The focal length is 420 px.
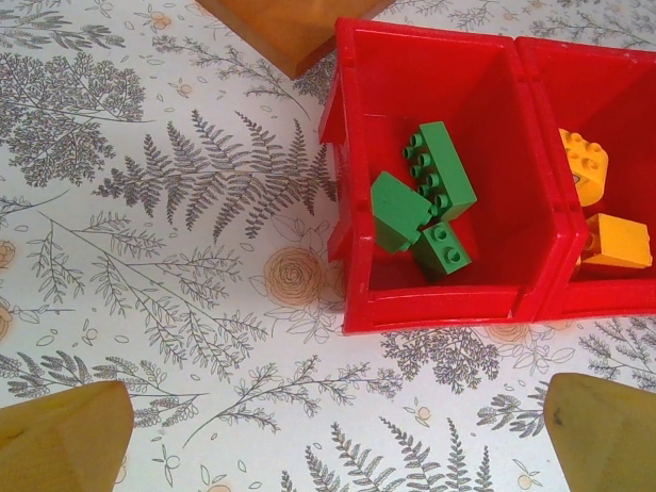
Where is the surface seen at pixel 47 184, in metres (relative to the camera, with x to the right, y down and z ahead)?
(-0.177, -0.039, 0.260)

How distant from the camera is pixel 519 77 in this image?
258 mm

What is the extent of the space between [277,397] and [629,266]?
0.257 m

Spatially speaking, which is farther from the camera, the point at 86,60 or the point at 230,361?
the point at 86,60

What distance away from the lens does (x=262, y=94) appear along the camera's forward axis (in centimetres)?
31.3

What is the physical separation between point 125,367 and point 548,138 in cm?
27.9

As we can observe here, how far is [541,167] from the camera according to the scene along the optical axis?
0.235m

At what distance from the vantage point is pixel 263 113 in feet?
1.007

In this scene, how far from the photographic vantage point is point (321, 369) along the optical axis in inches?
9.91

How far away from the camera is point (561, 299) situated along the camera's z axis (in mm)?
247

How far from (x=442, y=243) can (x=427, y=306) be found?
1.83 inches

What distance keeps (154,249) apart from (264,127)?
11.7 centimetres

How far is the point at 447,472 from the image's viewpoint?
0.244 meters

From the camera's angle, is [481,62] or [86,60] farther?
[86,60]

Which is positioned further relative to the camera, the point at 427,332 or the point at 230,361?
the point at 427,332

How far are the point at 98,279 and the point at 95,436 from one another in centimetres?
18.7

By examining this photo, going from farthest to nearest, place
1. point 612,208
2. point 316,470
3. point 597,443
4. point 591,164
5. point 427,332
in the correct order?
point 612,208
point 591,164
point 427,332
point 316,470
point 597,443

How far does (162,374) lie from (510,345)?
0.730ft

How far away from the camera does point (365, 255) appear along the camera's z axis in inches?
8.07

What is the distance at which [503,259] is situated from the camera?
0.877ft

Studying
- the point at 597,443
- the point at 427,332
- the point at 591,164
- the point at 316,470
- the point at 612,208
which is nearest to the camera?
the point at 597,443

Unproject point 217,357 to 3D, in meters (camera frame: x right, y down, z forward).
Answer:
(-0.065, 0.065, 0.243)

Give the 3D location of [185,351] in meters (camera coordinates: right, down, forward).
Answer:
(-0.083, 0.062, 0.241)
